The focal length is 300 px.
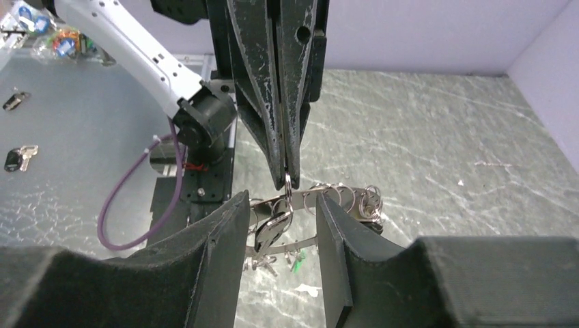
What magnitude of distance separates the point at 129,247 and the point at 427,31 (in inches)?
29.21

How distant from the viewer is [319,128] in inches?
24.15

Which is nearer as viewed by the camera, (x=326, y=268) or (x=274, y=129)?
(x=326, y=268)

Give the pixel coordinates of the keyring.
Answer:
[289,198]

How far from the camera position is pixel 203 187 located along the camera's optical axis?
501 millimetres

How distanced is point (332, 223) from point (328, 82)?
640 millimetres

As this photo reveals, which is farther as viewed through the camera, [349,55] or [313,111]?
[349,55]

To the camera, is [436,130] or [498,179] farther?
[436,130]

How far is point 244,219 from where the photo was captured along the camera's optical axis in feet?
0.425

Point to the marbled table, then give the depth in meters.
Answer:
[437, 137], 0.633 meters

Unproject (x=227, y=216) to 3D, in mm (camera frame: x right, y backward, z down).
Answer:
(-24, -106, 19)

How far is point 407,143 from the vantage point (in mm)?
613

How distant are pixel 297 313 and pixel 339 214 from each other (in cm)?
36.3

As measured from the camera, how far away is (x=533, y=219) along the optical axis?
53.8 centimetres

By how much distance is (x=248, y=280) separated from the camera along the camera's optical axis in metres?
0.434

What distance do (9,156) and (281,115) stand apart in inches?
23.50

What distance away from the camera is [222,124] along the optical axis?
17.41 inches

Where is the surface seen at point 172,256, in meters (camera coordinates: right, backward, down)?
(-0.029, -0.071, 0.023)

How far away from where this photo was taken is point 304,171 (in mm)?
551
